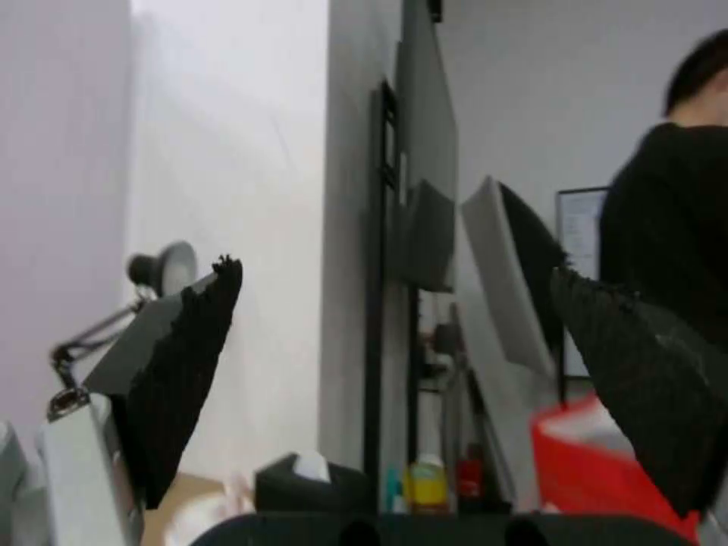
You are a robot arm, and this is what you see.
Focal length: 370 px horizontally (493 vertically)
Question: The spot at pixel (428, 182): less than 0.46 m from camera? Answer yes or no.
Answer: no

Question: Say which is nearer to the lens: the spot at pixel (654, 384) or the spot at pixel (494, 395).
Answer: the spot at pixel (654, 384)

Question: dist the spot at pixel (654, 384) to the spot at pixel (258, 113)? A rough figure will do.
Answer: approximately 1.03 m

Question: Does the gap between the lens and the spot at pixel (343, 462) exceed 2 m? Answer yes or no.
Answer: no

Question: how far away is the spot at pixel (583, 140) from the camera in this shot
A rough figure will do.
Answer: approximately 2.71 m

